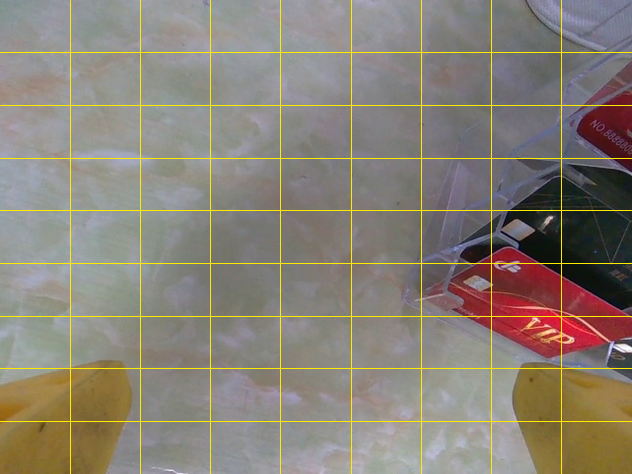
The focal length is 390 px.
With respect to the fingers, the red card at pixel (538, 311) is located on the right.
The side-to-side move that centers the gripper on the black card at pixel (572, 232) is 101 millimeters right.
